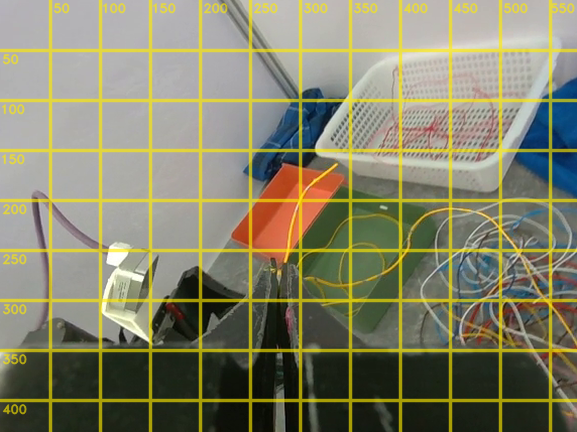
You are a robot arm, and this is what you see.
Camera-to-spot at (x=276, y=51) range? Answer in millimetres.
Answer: 966
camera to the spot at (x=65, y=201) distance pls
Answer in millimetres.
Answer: 739
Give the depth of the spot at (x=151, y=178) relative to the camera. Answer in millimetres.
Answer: 844
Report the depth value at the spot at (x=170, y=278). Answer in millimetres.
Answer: 913
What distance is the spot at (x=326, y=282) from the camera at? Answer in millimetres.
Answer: 668
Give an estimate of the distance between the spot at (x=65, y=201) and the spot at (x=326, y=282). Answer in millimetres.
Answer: 510
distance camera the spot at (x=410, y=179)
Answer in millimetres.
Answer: 682
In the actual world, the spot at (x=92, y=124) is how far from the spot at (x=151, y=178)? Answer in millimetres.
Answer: 158
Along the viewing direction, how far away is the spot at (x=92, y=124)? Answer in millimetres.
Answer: 750
